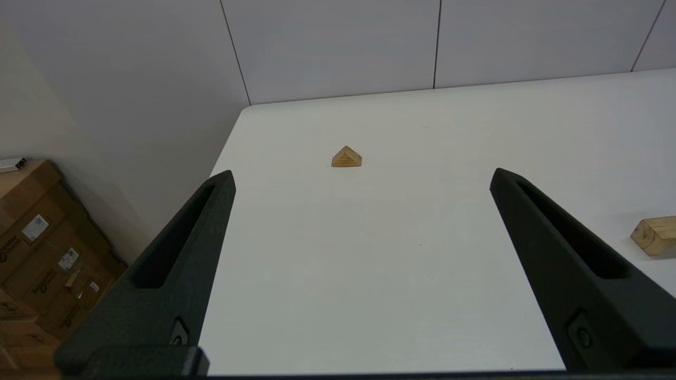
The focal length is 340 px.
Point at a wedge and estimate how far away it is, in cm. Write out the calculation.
Pixel: (346, 157)
Edges: (334, 156), (360, 156)
Size in the image = 360 - 334 = 26 px
Physical size: about 4.3 cm
Distance = focal length * physical size / size in the image = 340 * 4.3 / 26 = 56.2 cm
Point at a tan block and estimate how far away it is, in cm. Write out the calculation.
Pixel: (655, 236)
Edges: (653, 218), (653, 257)
Size in the image = 257 - 218 = 39 px
Physical size: about 4.2 cm
Distance = focal length * physical size / size in the image = 340 * 4.2 / 39 = 36.6 cm
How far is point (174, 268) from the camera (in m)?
0.08
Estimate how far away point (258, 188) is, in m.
0.52
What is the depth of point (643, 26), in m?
0.64
